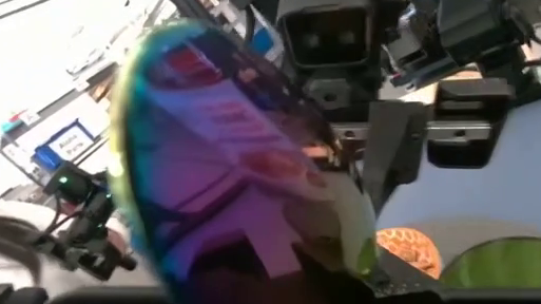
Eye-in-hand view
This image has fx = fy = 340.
The point at (52,112) is at a depth of 280.6 centimeters.
Of the point at (29,107) and the point at (483,262), the one farther from the camera is the point at (29,107).
The camera is separated from the point at (527,78) by 46.0 centimeters.
